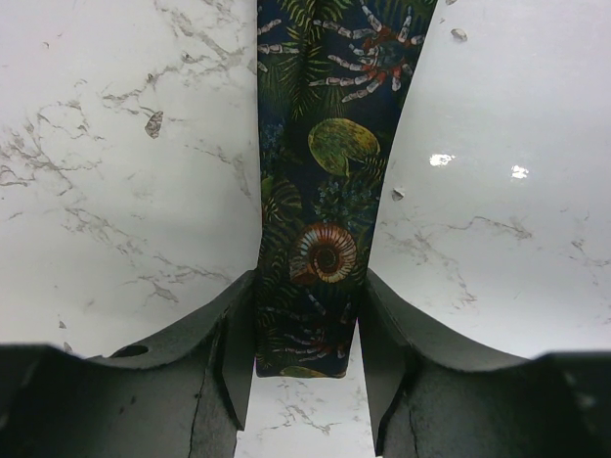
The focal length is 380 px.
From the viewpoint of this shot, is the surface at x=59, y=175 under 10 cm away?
No.

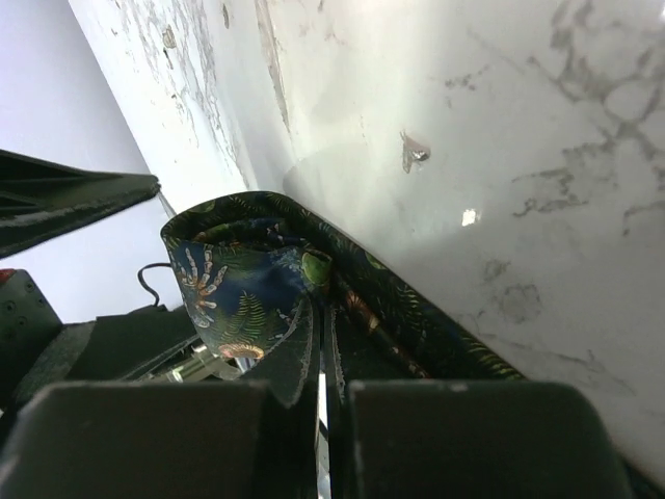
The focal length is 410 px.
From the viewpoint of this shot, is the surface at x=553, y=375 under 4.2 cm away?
No.

